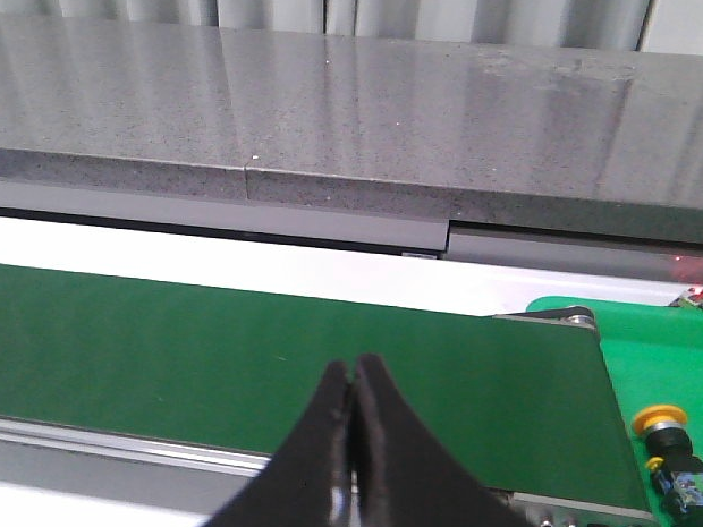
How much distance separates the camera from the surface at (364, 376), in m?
0.102 metres
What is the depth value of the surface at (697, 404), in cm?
46.2 centimetres
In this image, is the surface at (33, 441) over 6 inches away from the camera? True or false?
true
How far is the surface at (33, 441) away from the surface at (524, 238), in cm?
47.9 centimetres
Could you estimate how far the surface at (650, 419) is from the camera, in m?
0.411 metres
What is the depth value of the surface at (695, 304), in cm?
54.3 centimetres
